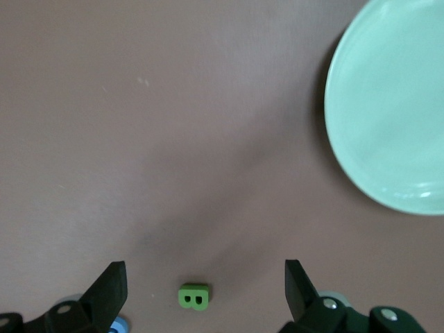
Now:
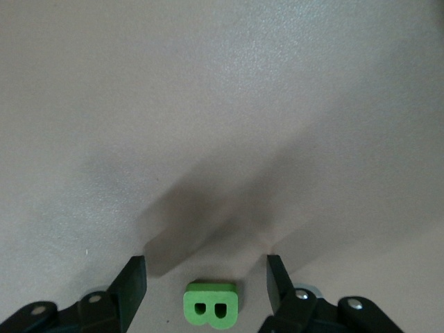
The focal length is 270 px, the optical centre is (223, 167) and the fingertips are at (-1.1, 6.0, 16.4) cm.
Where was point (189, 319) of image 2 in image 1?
[181, 304]
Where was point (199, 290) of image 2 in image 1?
[187, 288]
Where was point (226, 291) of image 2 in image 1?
[201, 289]
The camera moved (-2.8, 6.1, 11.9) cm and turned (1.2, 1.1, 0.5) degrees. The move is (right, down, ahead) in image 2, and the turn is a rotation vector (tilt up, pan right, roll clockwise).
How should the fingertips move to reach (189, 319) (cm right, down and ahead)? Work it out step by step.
Same point in image 1: (181, 304)
Lens distortion: small
Corrected for the turn = (181, 304) rotated by (-1.2, -1.1, -0.5) degrees = (176, 312)
Shift in x = 176 − 189 = -13 px
Pixels from centre = 176 − 223 = -47 px
Depth = (focal length × move right − pixels from centre × move ahead) / shift = (270 × (-2.8) − (-47) × 11.9) / (-13) = (-756 − (-559.3)) / (-13) = -196.7 / (-13) = 15.1 cm
Right of the camera = (x − centre x) × depth / focal length = (189 − 223) × 15.1 / 270 = -1.9 cm
Down from the camera = (y − centre y) × depth / focal length = (319 − 167) × 15.1 / 270 = 8.5 cm
Offset = (right, down, depth) − fingertips = (-1.9, 8.5, 15.1) − (-1.1, 6.0, 16.4) = (-0.8, 2.5, -1.3) cm
Between the fingers? no
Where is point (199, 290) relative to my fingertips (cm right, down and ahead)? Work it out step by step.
Same point in image 1: (187, 288)
Lens distortion: small
Corrected for the turn = (187, 288) rotated by (-1.2, -1.1, -0.5) degrees = (182, 296)
Shift in x = 182 − 199 = -17 px
Pixels from centre = 182 − 223 = -41 px
Depth = (focal length × move right − pixels from centre × move ahead) / shift = (270 × (-2.8) − (-41) × 11.9) / (-17) = (-756 − (-487.9)) / (-17) = -268.1 / (-17) = 15.8 cm
Right of the camera = (x − centre x) × depth / focal length = (199 − 223) × 15.8 / 270 = -1.4 cm
Down from the camera = (y − centre y) × depth / focal length = (290 − 167) × 15.8 / 270 = 7.2 cm
Offset = (right, down, depth) − fingertips = (-1.4, 7.2, 15.8) − (-1.1, 6.0, 16.4) = (-0.3, 1.2, -0.6) cm
Between the fingers? maybe
